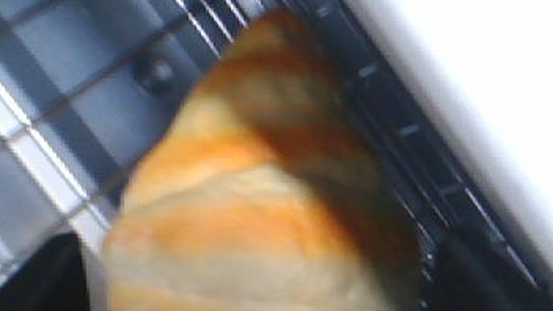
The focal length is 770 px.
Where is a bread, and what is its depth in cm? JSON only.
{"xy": [267, 285], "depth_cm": 16.6}
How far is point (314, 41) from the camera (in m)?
0.21
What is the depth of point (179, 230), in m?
0.17
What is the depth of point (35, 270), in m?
0.10
